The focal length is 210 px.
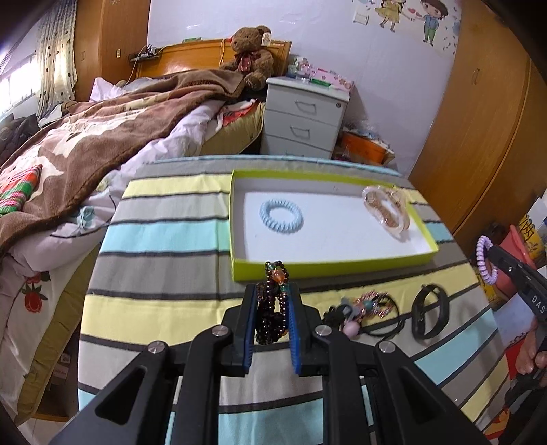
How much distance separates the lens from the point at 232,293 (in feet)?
0.63

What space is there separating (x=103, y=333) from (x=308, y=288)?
0.21 meters

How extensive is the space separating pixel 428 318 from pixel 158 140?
0.70m

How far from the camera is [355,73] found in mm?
964

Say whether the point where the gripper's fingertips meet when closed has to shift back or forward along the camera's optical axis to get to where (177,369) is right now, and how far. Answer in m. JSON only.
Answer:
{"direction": "back", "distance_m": 0.070}

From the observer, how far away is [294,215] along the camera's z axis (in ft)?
0.89

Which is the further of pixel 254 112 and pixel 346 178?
pixel 254 112

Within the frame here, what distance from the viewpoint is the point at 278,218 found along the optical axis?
262 millimetres

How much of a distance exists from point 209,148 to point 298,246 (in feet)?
2.10

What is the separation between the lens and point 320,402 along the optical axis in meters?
0.13

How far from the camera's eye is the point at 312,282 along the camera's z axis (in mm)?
210

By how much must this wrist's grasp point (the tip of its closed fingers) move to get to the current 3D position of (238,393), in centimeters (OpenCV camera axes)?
(-2.5, 9.0, 0.0)

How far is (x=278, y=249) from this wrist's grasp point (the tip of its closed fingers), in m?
0.10

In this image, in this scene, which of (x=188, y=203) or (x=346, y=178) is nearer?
(x=188, y=203)

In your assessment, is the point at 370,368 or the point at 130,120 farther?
the point at 130,120

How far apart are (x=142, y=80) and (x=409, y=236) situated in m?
1.94

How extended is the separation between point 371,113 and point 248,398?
1515 mm

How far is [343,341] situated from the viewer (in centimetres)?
6.9

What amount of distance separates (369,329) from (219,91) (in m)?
1.01

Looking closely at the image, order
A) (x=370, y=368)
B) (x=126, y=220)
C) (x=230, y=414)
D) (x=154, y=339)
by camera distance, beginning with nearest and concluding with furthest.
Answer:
(x=370, y=368) < (x=230, y=414) < (x=154, y=339) < (x=126, y=220)

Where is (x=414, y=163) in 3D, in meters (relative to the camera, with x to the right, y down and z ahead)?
(1.045, -0.523, 1.201)

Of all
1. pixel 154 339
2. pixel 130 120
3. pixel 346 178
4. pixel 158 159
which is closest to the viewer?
pixel 154 339

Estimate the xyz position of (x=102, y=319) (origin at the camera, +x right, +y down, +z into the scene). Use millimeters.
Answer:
(-164, 82, 144)

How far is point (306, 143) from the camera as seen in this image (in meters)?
0.99

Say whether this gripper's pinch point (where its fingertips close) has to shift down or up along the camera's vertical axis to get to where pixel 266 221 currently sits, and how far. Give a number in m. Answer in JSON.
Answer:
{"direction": "up", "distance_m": 0.051}

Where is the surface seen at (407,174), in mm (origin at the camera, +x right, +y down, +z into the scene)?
(1014, -454, 1279)

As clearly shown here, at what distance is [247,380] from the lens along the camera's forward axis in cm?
13.9
